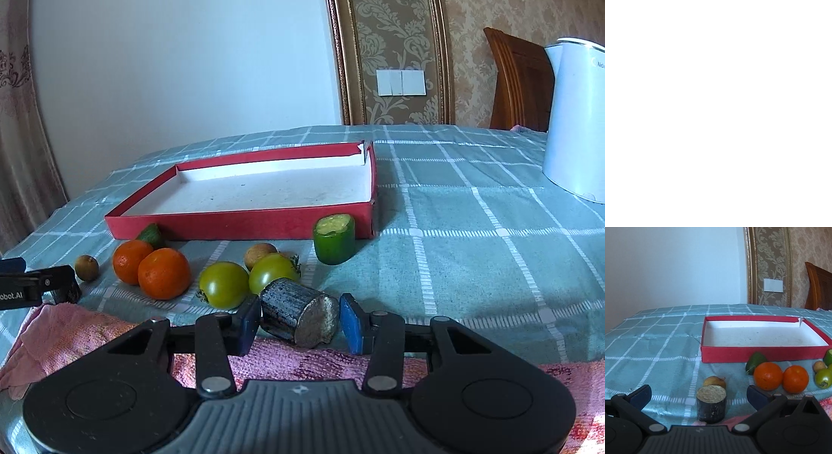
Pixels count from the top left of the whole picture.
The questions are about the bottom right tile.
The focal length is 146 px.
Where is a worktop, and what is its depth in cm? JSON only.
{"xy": [645, 354], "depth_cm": 31.1}
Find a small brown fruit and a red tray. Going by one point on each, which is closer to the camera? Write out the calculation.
Small brown fruit: pixel (714, 381), depth ≈ 19.0 cm
Red tray: pixel (742, 355), depth ≈ 24.6 cm
Comparison: 19.0 < 24.6
Closer to the camera: small brown fruit
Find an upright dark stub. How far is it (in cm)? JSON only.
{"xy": [711, 408], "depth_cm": 14.3}
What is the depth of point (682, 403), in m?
0.186
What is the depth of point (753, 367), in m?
0.216
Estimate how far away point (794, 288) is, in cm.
92.7
